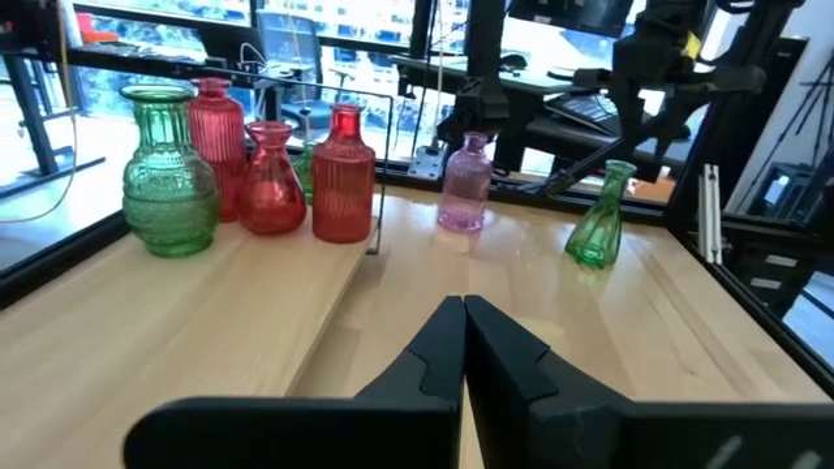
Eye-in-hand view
If a level laser beam moves downward across the image from its top, which of the green vase at pixel 170,201 or the red ribbed vase at pixel 215,111 does it cross first?
Answer:
the red ribbed vase
Is 'go right' good advice for getting the gripper to the green vase at pixel 170,201, judging by the camera view?
Answer:
no
Say someone nudges the green vase at pixel 170,201 straight toward the middle of the picture. Would it slide right or left?
Answer:
right
Does the red ribbed vase at pixel 215,111 fall inside the right half of the frame?
Answer:
no
